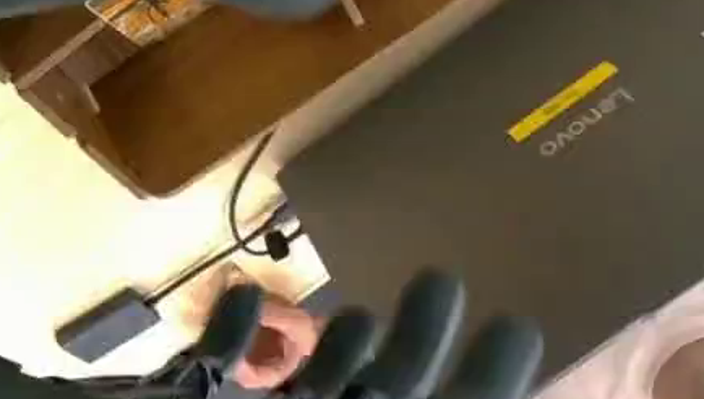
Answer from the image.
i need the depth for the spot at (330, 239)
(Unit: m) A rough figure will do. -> Depth: 0.46 m.
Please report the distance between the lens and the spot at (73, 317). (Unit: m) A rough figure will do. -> Depth: 0.53 m.
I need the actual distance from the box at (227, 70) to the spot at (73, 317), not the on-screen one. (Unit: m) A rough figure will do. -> About 0.34 m, straight-line.
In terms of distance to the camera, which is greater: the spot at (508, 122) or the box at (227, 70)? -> Farther: the spot at (508, 122)
